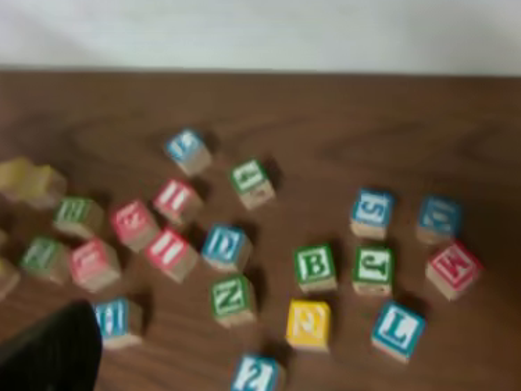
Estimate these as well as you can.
[request] Is the measured width of the yellow cube @ (309, 313) above 1cm? Reply YES or NO.
[reply] YES
[request] Is the width of the green-lettered cube @ (314, 266) over 5cm? Reply YES or NO.
[reply] NO
[request] What is the camera-frame offset (left/right, up/down, forward/back) of the yellow cube @ (309, 313) relative to the green-lettered cube @ (314, 266)? Give it in centimeters. Use signs: + is right and up and forward.
[reply] [-0.4, -3.2, -1.9]
